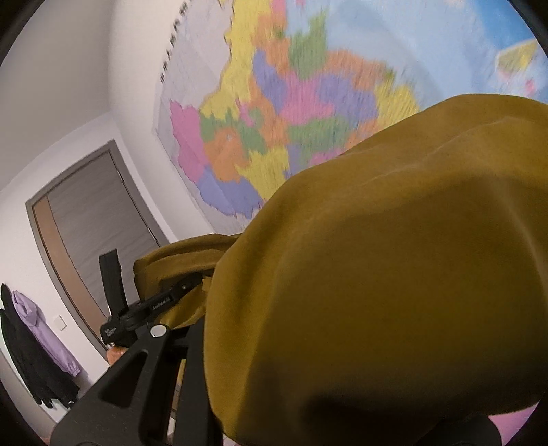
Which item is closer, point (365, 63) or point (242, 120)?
point (365, 63)

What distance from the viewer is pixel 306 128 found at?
0.884 feet

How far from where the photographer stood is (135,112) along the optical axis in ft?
2.21

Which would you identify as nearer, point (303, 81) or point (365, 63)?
point (365, 63)

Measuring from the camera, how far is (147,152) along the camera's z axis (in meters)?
0.82

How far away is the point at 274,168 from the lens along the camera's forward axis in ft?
1.17

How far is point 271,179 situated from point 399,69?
0.925 ft

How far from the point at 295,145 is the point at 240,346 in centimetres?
28.3

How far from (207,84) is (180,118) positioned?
0.552ft

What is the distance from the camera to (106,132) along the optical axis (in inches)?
46.41

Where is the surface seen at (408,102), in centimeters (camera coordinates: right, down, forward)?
(13.8, -12.5, 16.3)

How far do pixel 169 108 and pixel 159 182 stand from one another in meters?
0.54

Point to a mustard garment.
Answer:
(376, 274)

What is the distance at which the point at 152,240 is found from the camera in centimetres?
127.7

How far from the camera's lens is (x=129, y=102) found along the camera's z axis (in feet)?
2.18

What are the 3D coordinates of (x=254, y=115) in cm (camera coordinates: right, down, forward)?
(-3.3, -17.4, 31.2)

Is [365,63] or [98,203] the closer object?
[365,63]

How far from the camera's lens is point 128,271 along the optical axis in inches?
45.64
